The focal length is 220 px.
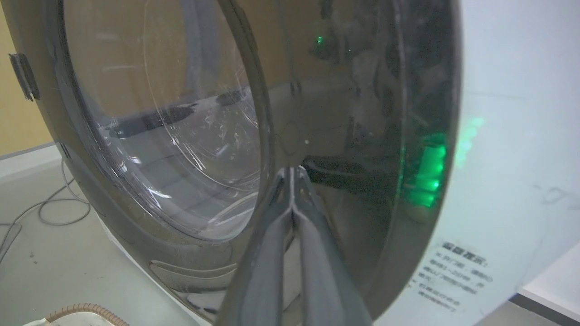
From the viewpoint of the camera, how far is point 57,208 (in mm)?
661

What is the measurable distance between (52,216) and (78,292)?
1.025 ft

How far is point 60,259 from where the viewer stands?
534 mm

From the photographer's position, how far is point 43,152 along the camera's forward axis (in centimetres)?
78.2

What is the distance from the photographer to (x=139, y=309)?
46.8 centimetres

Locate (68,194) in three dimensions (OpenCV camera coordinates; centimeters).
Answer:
(-74.6, 10.5, 71.6)

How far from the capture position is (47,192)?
0.71m

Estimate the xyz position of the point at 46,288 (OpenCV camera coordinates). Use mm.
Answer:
(-560, 290, 473)

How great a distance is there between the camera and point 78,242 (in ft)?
1.90

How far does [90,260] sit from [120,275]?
0.10m

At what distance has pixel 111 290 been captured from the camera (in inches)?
19.50

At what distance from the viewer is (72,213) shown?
25.73 inches

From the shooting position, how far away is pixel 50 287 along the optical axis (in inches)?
18.73

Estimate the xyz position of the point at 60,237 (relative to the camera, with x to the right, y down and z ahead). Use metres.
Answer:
(-0.634, 0.207, 0.583)
